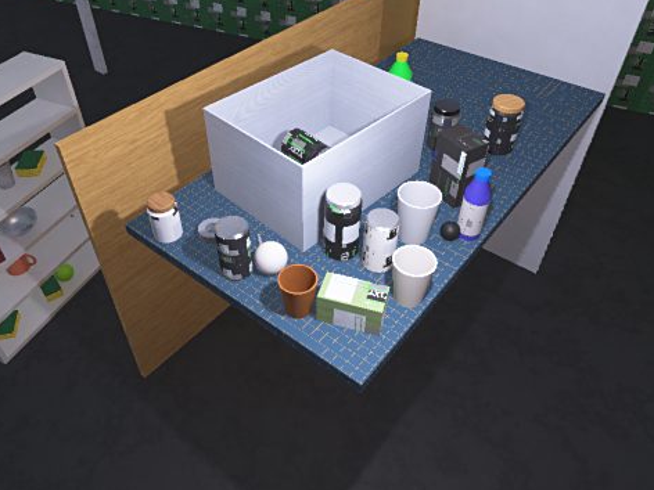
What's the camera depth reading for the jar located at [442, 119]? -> 4.4 feet
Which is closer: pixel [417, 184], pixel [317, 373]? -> pixel [417, 184]
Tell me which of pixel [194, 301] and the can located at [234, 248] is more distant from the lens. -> pixel [194, 301]
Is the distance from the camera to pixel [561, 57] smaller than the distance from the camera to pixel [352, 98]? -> no
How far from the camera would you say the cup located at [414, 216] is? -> 3.6 feet
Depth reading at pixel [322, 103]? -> 4.7 feet
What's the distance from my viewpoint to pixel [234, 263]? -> 3.5 feet
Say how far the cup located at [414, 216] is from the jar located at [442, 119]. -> 1.2 feet
